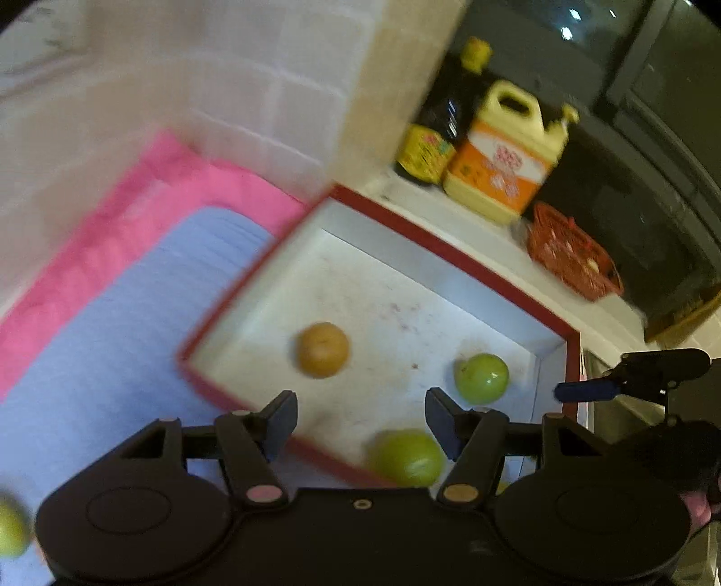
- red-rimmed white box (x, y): x=450, y=253
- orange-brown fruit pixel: x=323, y=349
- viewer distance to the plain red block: not in this picture
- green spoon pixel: no green spoon in this image
